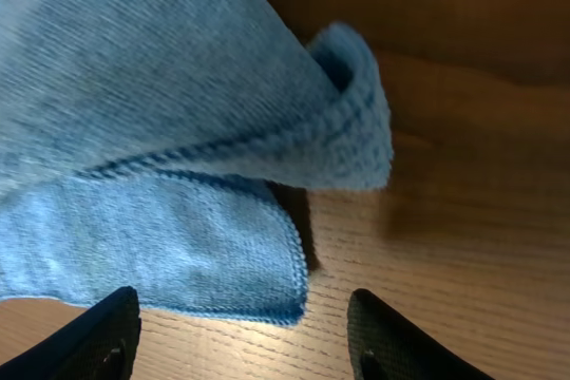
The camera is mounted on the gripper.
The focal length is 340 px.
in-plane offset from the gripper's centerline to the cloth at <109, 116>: Left: 2.5 centimeters / up: 5.6 centimeters
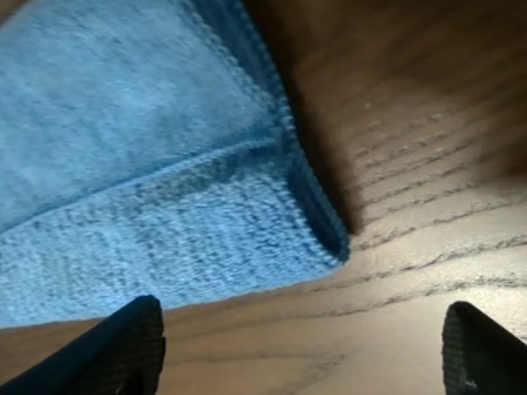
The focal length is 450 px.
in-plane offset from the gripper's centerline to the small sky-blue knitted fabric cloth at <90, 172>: Left: 7.4 centimeters / up: 0.6 centimeters
